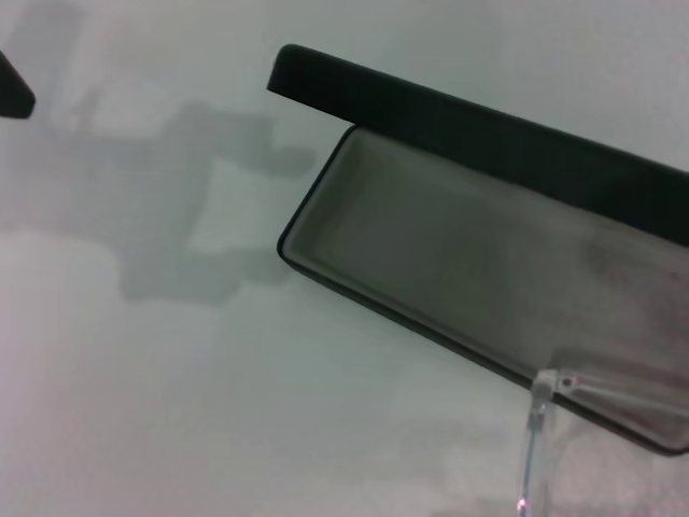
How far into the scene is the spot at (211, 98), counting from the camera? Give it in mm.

313 mm

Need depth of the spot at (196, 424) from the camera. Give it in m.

0.252 m

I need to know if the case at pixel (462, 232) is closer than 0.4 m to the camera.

yes

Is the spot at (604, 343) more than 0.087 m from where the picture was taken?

yes

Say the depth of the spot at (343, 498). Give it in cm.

22.5 cm

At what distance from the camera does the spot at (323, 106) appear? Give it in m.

0.200 m

